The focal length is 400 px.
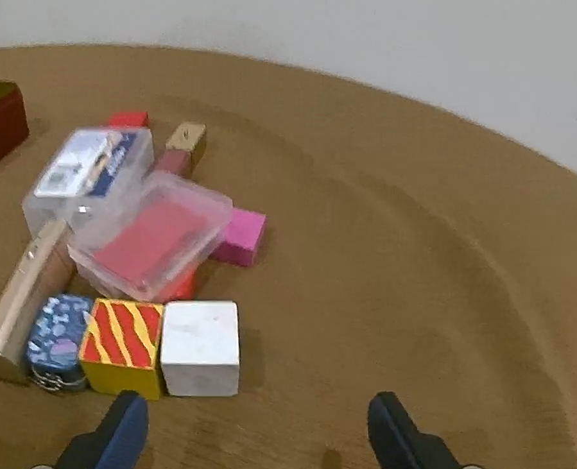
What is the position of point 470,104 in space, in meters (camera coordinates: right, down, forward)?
(0.226, -0.166, 0.436)

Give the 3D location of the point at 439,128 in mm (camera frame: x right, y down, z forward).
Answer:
(161, -115, 388)

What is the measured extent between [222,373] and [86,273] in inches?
3.50

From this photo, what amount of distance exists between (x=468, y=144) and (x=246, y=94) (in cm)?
23.5

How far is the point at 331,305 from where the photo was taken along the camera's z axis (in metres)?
0.211

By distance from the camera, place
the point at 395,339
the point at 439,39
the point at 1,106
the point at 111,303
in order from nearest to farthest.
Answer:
the point at 111,303
the point at 395,339
the point at 1,106
the point at 439,39

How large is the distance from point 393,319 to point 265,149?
174 mm

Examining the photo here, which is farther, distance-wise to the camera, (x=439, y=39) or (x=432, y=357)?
(x=439, y=39)

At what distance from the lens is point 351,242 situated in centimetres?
24.6

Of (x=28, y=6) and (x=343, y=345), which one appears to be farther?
(x=28, y=6)

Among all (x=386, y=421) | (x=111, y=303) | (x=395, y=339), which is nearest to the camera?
(x=386, y=421)

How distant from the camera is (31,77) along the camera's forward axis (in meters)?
0.403

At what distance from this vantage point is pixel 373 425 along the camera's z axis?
0.098 m

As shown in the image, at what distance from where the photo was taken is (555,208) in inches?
12.55

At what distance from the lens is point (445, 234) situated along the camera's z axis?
26.0 centimetres

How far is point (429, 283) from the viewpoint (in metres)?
0.228

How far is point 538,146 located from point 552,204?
0.520ft

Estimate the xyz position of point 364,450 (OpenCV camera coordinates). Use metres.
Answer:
(0.036, 0.097, 0.158)

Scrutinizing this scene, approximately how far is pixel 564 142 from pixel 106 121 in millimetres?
538

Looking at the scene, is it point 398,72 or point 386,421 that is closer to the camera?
point 386,421

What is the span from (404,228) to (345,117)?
158 mm

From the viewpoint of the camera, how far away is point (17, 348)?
0.149 metres

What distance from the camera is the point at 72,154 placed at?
0.214 metres
